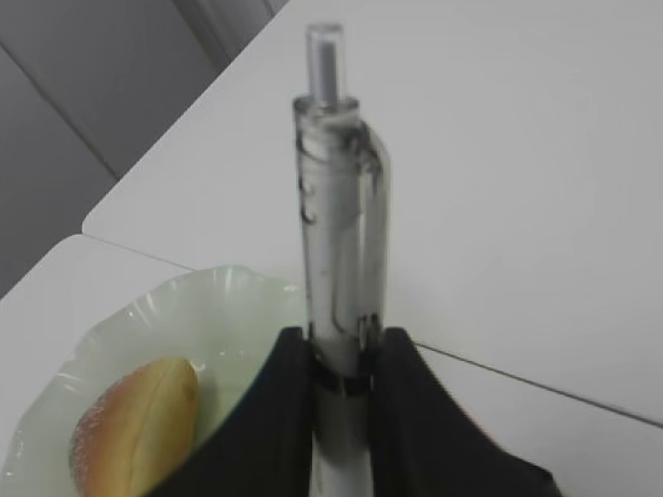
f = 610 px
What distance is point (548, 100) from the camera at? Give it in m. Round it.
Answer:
0.48 m
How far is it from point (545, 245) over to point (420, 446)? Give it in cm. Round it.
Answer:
34 cm
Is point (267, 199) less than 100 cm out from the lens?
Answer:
yes
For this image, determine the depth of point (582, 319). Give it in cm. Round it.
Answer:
35 cm
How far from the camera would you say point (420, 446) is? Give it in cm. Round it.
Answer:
8 cm
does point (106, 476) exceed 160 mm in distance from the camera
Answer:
yes
